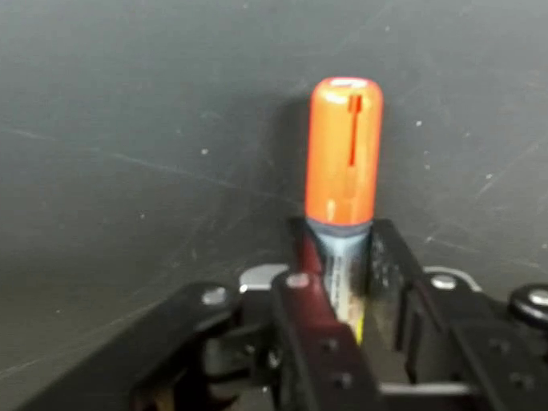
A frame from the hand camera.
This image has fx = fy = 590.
Between the grey labelled barrel @ (344, 262) and point (169, 279), the one lying at greater depth is point (169, 279).
Point (158, 334) and the grey labelled barrel @ (344, 262) sit about 3 inches from each other.
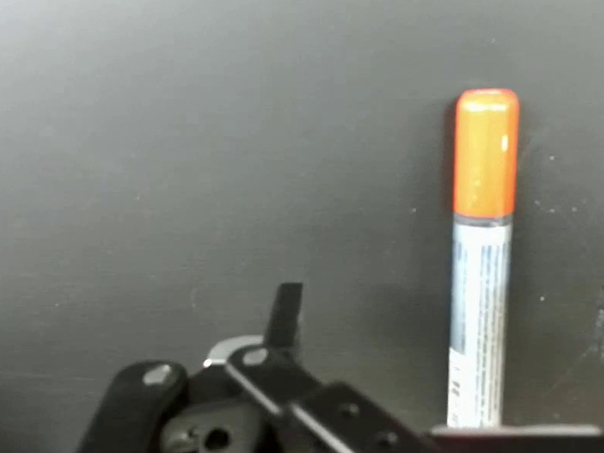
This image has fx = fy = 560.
Between point (25, 423) and point (497, 127), the one lying at greater depth is point (25, 423).
The marker @ (480, 271) and point (497, 127) sit about 2 inches from each other.
